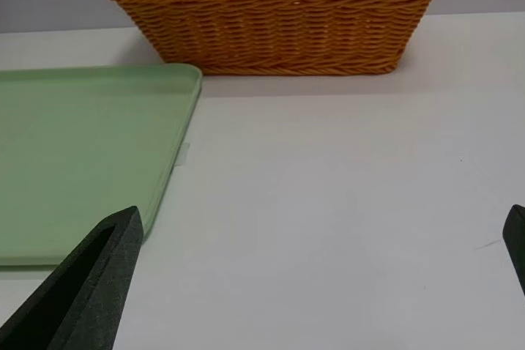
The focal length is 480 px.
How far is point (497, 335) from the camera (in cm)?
21.9
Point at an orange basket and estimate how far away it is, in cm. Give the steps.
Position in the image: (297, 25)
Edges: (137, 24), (416, 24)
Size in the image = 416 - 137 = 279 px
Actual size: about 23.9 cm
Distance = focal length * actual size / size in the image = 480 * 23.9 / 279 = 41.1 cm
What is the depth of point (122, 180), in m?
0.327
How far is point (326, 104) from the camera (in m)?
0.399
